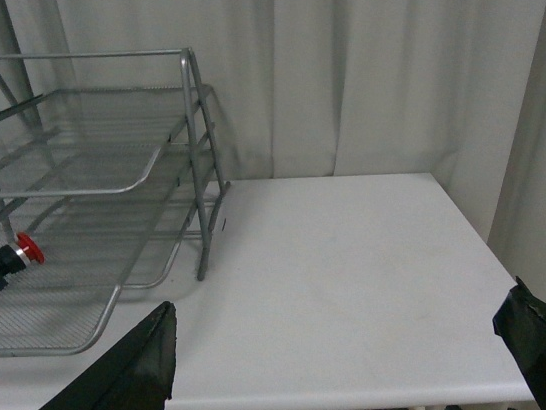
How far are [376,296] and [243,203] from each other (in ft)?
0.979

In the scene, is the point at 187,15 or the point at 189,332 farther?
the point at 187,15

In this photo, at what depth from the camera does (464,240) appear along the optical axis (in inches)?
22.73

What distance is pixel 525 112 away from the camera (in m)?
0.669

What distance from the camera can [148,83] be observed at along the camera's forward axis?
649 mm

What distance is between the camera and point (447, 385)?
36.8 centimetres

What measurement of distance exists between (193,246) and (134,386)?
1.692 ft

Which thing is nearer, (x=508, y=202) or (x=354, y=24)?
(x=354, y=24)

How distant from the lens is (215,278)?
0.522 meters

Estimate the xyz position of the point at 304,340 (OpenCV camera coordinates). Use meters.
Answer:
(0.034, 0.147, 0.428)

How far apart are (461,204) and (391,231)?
0.242 metres

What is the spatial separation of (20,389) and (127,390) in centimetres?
40.7

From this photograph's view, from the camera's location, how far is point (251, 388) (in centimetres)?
37.9

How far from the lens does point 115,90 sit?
656 mm

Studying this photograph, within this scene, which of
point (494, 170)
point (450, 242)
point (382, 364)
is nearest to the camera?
point (382, 364)

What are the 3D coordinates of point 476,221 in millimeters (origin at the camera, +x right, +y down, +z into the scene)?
(397, 32, 755)

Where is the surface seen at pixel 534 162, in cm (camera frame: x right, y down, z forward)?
(48.0, -7.8, 70.6)

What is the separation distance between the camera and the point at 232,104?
2.301 feet

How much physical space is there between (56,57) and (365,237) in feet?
1.772

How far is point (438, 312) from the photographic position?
1.487ft

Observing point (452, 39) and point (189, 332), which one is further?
point (452, 39)

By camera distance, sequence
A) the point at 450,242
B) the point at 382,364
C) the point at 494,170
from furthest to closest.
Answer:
the point at 494,170, the point at 450,242, the point at 382,364

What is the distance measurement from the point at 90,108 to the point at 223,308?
16.63 inches
